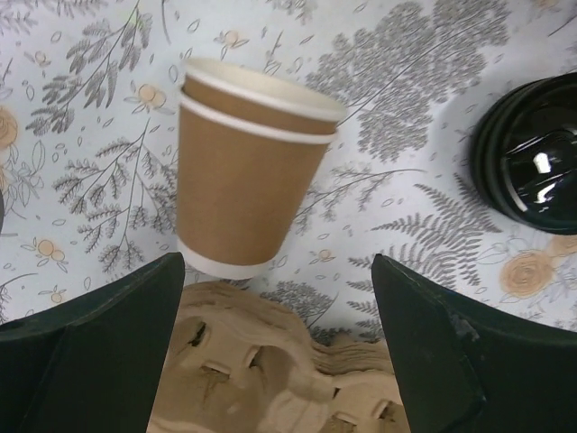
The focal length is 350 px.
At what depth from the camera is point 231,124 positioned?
5.95 inches

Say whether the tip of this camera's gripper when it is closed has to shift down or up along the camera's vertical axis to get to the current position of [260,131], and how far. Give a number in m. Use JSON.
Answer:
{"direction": "up", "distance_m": 0.056}

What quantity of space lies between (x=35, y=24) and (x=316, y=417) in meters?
0.298

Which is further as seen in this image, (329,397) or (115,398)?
(329,397)

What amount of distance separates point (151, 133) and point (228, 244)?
10.2 centimetres

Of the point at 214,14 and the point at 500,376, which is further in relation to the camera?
the point at 214,14

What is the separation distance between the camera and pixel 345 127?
0.235 m

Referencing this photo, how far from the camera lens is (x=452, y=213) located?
0.256m

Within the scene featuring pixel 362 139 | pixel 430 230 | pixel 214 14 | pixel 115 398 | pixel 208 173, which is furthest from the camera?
pixel 430 230

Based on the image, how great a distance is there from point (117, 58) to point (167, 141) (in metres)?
0.058

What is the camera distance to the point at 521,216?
0.203 meters

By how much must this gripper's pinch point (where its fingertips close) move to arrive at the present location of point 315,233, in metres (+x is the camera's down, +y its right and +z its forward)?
(-0.008, 0.026, 0.110)

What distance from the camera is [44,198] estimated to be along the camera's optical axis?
248mm

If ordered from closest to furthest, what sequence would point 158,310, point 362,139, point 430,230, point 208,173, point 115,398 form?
1. point 115,398
2. point 158,310
3. point 208,173
4. point 362,139
5. point 430,230

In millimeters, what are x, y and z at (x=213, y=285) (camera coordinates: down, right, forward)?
(41, -43, 222)

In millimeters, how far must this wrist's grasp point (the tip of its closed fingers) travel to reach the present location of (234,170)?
48

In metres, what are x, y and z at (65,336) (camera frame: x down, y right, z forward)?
(0.023, -0.043, 0.069)

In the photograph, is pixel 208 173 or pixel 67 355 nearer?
pixel 67 355

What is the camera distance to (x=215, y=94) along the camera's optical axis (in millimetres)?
150

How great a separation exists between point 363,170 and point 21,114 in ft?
0.757

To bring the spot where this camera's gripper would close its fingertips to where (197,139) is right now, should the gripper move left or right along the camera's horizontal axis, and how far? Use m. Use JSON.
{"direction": "left", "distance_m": 0.037}

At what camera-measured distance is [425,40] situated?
0.218 meters

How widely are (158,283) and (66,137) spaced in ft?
0.562

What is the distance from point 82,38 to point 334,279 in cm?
23.3

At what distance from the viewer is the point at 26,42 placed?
0.706 ft

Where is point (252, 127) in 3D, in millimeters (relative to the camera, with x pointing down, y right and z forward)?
(-39, -12, 151)

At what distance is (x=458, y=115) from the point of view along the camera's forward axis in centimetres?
23.3
